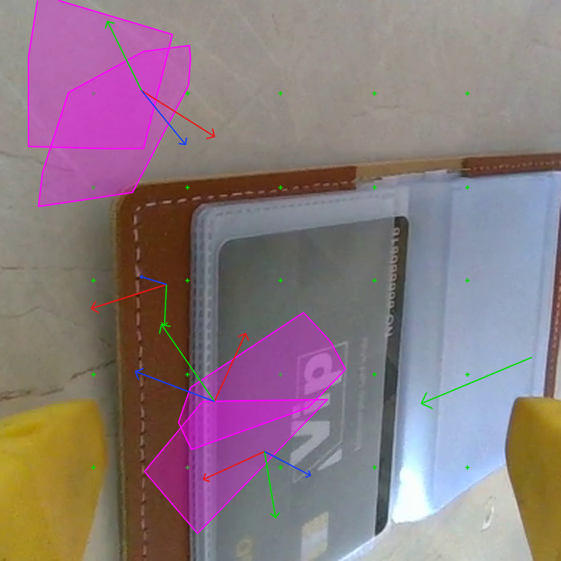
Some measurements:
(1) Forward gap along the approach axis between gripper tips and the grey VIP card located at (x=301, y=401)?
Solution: About 2.5 cm.
